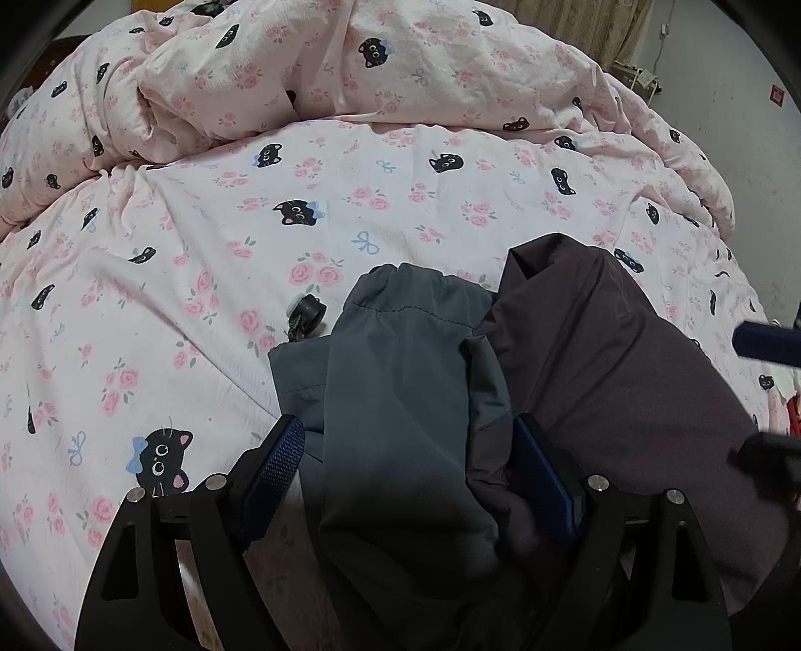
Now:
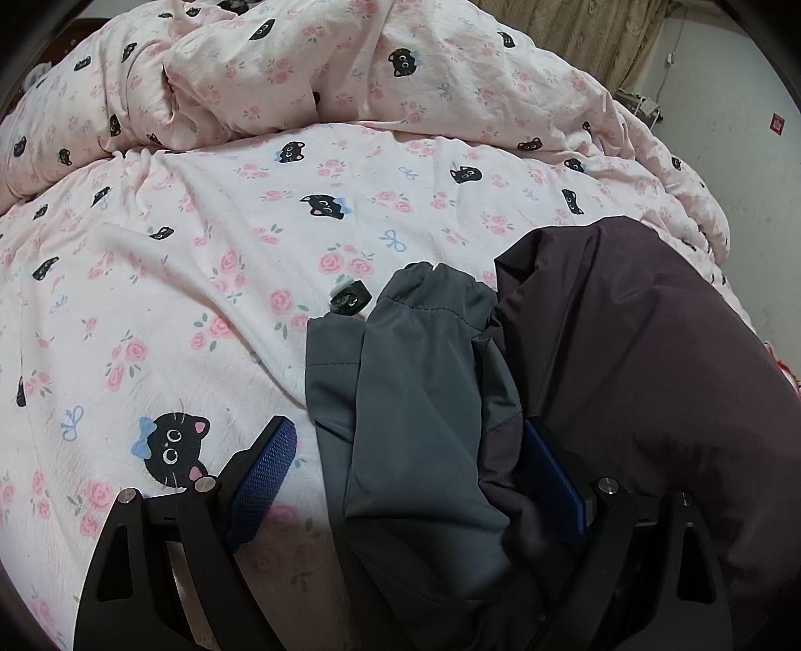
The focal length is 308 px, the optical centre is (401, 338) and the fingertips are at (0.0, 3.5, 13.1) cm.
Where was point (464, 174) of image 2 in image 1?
[445, 162]
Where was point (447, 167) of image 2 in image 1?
[426, 156]
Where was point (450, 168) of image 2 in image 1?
[430, 156]
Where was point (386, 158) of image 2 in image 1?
[363, 153]
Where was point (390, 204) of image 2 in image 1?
[365, 202]
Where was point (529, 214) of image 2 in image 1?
[515, 199]
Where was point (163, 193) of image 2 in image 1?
[146, 211]
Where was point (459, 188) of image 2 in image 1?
[439, 177]
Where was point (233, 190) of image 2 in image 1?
[210, 202]
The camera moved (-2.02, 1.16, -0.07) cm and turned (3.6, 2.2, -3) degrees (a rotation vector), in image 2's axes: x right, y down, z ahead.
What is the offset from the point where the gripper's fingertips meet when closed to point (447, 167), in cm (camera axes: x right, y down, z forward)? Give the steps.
Match in image 1: (426, 156)
Lens distortion: significant, but it mostly cancels in the depth
Corrected for the turn = (426, 156) rotated by (-3.6, -2.2, 3) degrees = (422, 183)
Shift in x = 422 − 447 = -25 px
Pixels from centre = 422 − 401 = 21 px
Depth = (focal length × move right − pixels from centre × move ahead) ÷ shift = (308 × (-2.02) − 21 × (-0.07)) ÷ (-25) = (-622.16 − (-1.47)) ÷ (-25) = -620.69 ÷ (-25) = 24.8 cm
Right of the camera ≈ 4.2 cm
Down from the camera ≈ -15.7 cm
Offset = (right, down, depth) − fingertips = (4.2, -15.7, 24.8) − (0.0, 3.5, 13.1) = (4.2, -19.2, 11.7) cm
Would the fingertips close on that exact spot? no
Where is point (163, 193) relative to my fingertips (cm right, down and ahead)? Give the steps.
Match in image 1: (146, 211)
Lens distortion: too large to triangulate
Depth by eye ≈ 17.4 cm
Right of the camera ≈ -19.5 cm
Down from the camera ≈ -12.0 cm
Offset = (right, down, depth) − fingertips = (-19.5, -12.0, 17.4) − (0.0, 3.5, 13.1) = (-19.5, -15.5, 4.3) cm
Would the fingertips close on that exact spot? no
